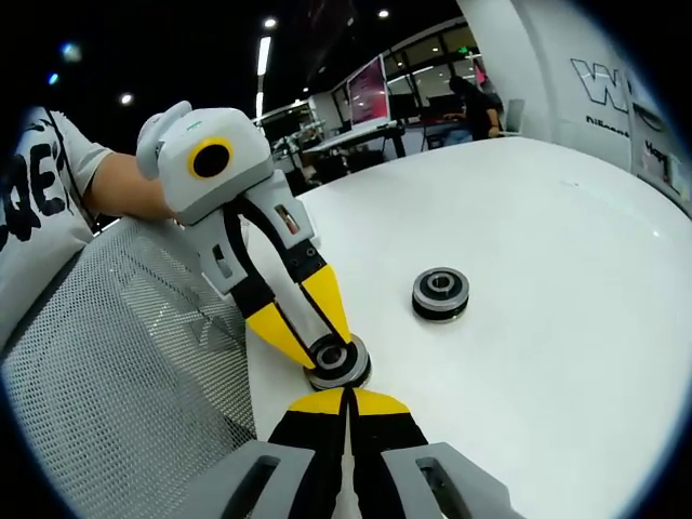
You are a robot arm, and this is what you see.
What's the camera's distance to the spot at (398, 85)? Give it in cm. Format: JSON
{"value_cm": 260.0}

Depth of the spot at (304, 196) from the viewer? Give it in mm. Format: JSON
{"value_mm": 546}

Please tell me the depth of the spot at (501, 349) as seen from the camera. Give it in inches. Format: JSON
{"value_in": 4.6}

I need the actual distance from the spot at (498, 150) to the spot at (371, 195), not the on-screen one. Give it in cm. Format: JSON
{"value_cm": 48.6}

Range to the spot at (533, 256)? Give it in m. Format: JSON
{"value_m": 0.167}

